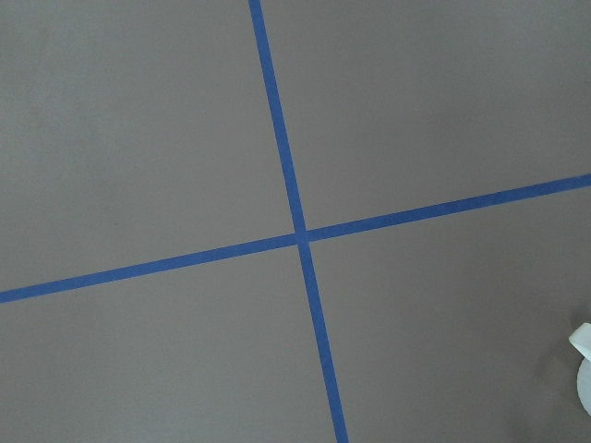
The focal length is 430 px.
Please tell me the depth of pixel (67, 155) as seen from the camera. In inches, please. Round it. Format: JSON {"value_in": 15}
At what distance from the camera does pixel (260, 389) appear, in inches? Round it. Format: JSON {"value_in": 14}
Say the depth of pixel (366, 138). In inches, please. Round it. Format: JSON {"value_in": 14}
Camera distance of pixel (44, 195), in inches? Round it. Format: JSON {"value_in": 15}
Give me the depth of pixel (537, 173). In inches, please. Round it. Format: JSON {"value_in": 14}
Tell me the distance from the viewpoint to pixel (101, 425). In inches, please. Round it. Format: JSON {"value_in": 15}
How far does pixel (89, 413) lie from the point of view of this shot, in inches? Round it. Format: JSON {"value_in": 15}
